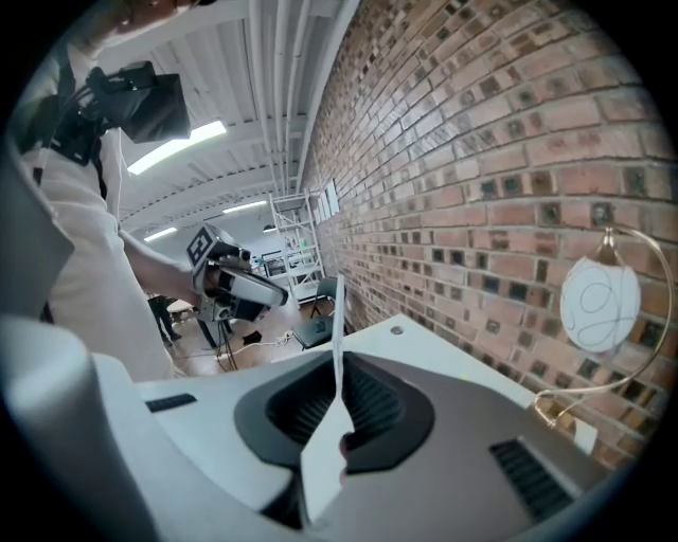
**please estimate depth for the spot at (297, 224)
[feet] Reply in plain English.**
The z-distance from the camera to the spot at (297, 224) is 8.2 ft.

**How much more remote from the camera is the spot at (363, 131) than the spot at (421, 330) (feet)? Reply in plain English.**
Depth-wise, the spot at (363, 131) exceeds the spot at (421, 330) by 0.3 ft.

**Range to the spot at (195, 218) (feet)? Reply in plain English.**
The distance from the camera to the spot at (195, 218) is 12.4 ft.

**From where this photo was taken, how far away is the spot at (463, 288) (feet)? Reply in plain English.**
Seen from the camera, the spot at (463, 288) lies at a depth of 1.4 ft.

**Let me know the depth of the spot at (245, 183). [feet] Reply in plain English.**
In this image, the depth of the spot at (245, 183) is roughly 10.1 ft.

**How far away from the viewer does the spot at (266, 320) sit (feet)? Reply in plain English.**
In camera coordinates, the spot at (266, 320) has a depth of 8.2 ft.

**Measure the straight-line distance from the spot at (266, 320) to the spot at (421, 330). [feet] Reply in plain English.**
The estimated distance from the spot at (421, 330) to the spot at (266, 320) is 8.4 ft.

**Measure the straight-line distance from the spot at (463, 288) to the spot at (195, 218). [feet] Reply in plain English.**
The Euclidean distance from the spot at (463, 288) to the spot at (195, 218) measures 19.8 ft.

